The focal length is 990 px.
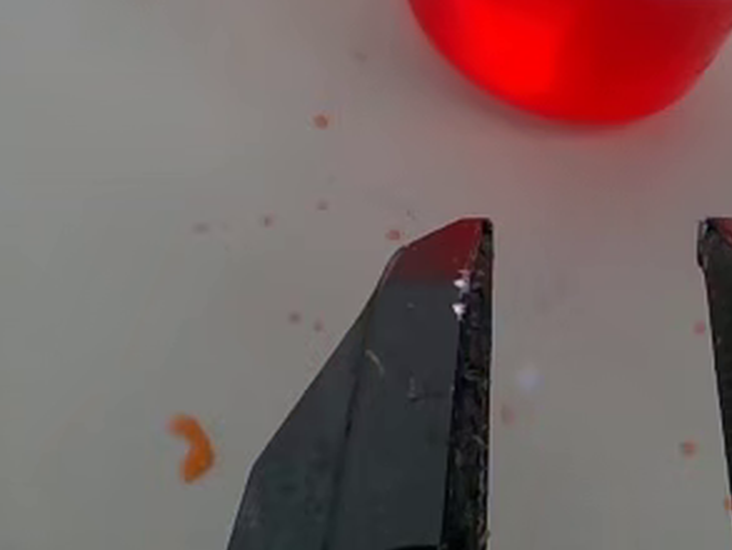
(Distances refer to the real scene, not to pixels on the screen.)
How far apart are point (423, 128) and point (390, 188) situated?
19 millimetres

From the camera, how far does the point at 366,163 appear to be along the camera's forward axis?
210 millimetres

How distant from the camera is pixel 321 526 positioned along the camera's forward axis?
64 millimetres

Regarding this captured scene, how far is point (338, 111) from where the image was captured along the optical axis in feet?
0.709

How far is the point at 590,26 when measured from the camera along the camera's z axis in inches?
8.04

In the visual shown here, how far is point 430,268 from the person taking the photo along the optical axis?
8.4 cm

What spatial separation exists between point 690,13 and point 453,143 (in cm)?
5.9

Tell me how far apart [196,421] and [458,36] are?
0.104m

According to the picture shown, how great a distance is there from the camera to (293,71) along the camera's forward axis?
0.220 metres

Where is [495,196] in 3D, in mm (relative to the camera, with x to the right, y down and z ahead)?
(28, -17, 213)

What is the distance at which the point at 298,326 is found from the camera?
187mm

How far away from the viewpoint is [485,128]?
223 millimetres

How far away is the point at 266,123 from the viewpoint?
210 mm

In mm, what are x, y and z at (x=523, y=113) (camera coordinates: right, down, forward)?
(37, -38, 227)

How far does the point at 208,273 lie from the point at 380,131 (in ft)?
0.170

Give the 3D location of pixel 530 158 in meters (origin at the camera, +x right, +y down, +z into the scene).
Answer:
(0.037, -0.026, 0.221)
